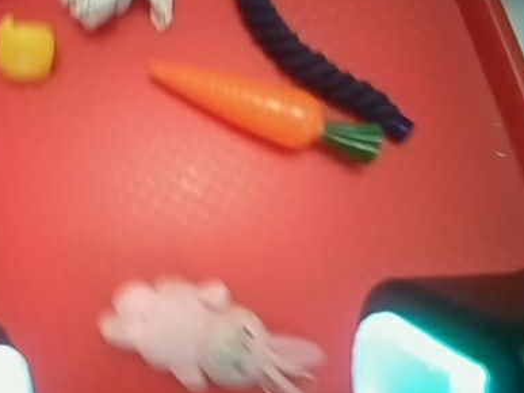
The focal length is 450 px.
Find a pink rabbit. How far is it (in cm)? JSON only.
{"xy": [203, 342], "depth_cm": 20.3}
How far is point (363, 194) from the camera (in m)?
0.245
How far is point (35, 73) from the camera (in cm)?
24.0
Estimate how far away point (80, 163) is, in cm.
24.4
